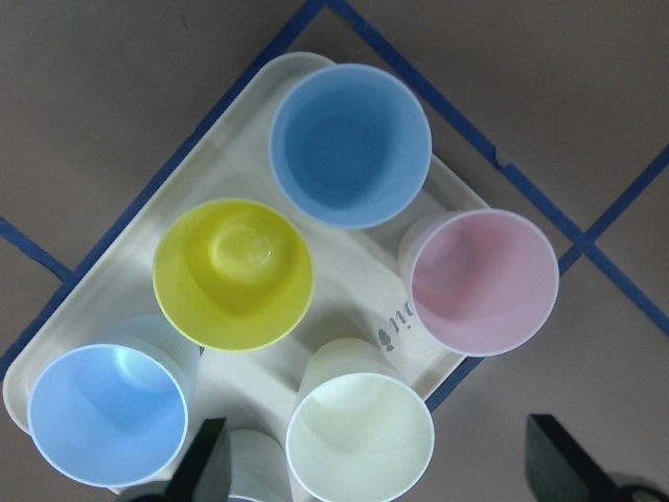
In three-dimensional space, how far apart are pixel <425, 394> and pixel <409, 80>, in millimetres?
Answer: About 210 millimetres.
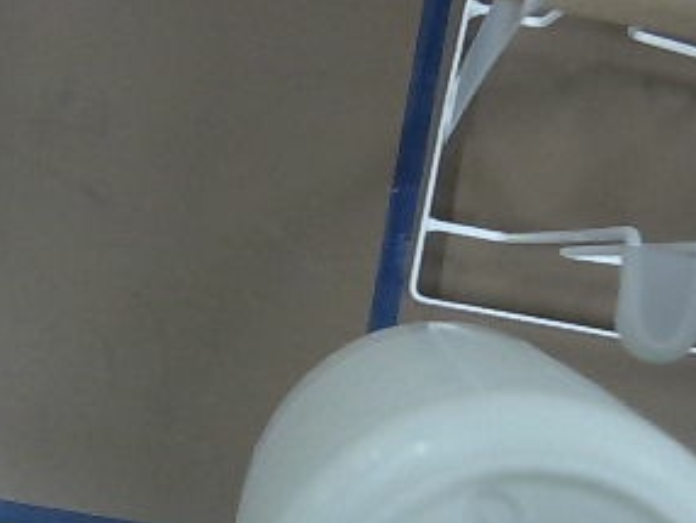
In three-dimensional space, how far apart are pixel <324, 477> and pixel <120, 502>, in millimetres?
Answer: About 276 millimetres.
